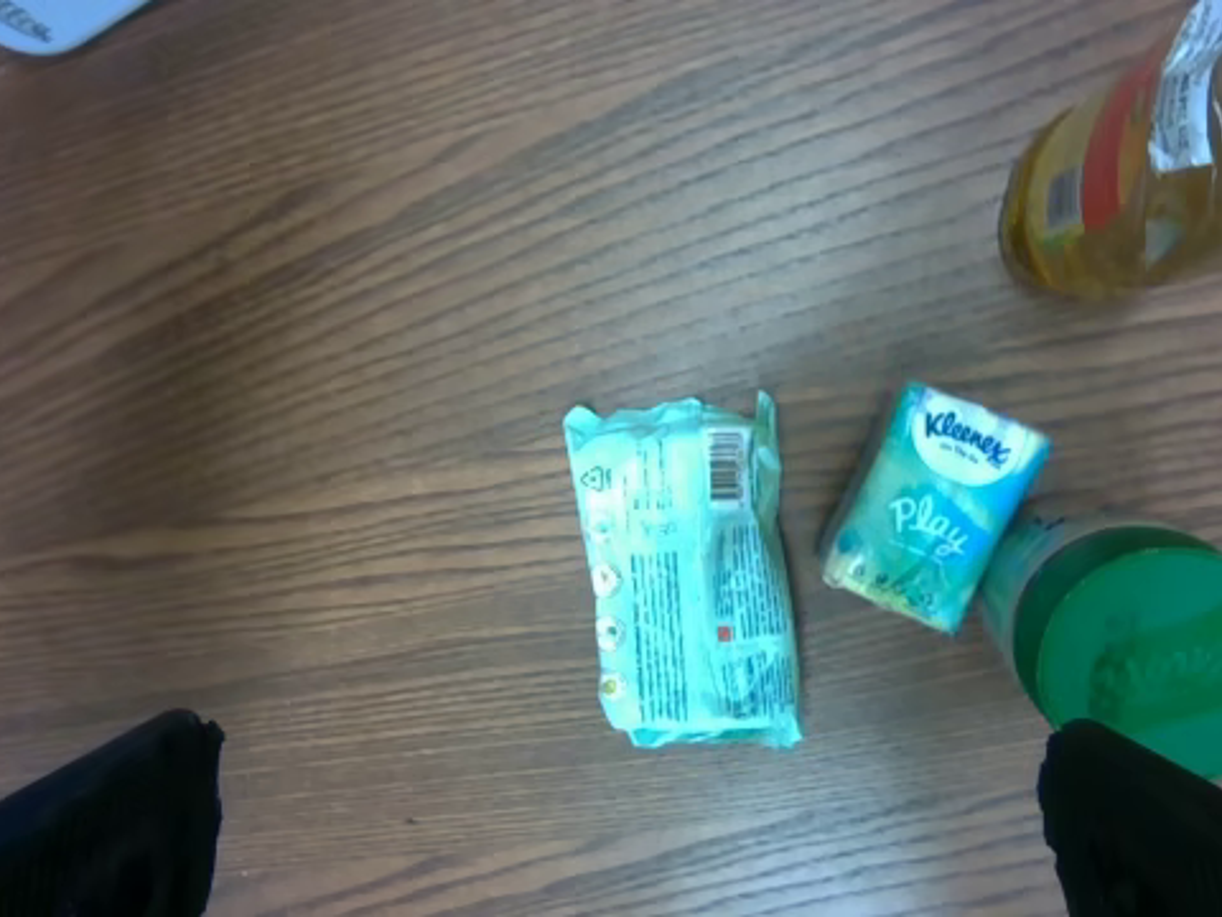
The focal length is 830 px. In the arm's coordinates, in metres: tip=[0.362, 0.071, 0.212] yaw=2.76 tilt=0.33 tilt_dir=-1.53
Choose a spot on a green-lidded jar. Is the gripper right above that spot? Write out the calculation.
Green-lidded jar: pixel (1146, 632)
Where the gripper would land: (731, 485)
Offset right in the image ≈ 0.111 m
Offset up in the image ≈ -0.025 m
Image right, in the arm's axes = (cos(yaw), sin(yaw)) = (cos(2.76), sin(2.76)) = (-0.928, 0.372)
Image up, in the arm's axes = (-sin(yaw), cos(yaw)) = (-0.372, -0.928)
Move = offset right × image right + offset up × image up = 0.111 × (-0.928, 0.372) + (-0.025) × (-0.372, -0.928) = (-0.094, 0.064) m
New position = tip + move = (0.362, 0.071) + (-0.094, 0.064) = (0.268, 0.135) m
Distance to move = √((-0.094)² + 0.064²) = 0.114 m
Lined up (within 0.02 m)? 0.114 ≥ 0.02, so no
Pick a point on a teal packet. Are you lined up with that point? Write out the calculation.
Teal packet: pixel (675, 462)
Where the gripper would land: (731, 485)
Offset right in the image ≈ -0.020 m
Offset up in the image ≈ 0.007 m
Image right, in the arm's axes = (cos(yaw), sin(yaw)) = (cos(2.76), sin(2.76)) = (-0.928, 0.372)
Image up, in the arm's axes = (-sin(yaw), cos(yaw)) = (-0.372, -0.928)
Move = offset right × image right + offset up × image up = -0.020 × (-0.928, 0.372) + 0.007 × (-0.372, -0.928) = (0.016, -0.014) m
New position = tip + move = (0.362, 0.071) + (0.016, -0.014) = (0.378, 0.057) m
Distance to move = √(0.016² + (-0.014)²) = 0.021 m
Lined up (within 0.02 m)? 0.021 ≥ 0.02, so no
